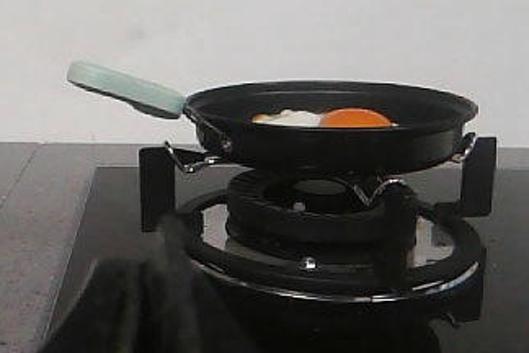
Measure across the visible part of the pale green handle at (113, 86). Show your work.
Physical span ≈ 6.2 cm
Endpoints: (69, 71), (184, 110)
Span in the image = √((184 − 69)² + (110 − 71)²) = 121 px
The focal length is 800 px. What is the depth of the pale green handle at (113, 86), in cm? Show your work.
Depth = focal length × physical span ÷ span in the image = 800 × 6.2 ÷ 121 = 41.0 cm
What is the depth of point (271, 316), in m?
0.391
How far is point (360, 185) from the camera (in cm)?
41.2
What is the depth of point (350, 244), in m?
0.425
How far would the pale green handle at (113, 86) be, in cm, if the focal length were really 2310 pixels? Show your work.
Depth = focal length × physical span ÷ span in the image = 2310 × 6.2 ÷ 121 = 118.4 cm
